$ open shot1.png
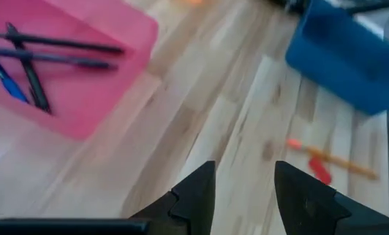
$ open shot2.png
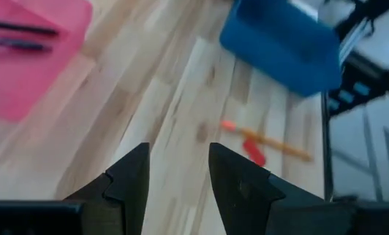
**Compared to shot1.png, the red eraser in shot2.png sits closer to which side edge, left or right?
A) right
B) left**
B

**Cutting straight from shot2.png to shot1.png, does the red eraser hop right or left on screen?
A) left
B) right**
B

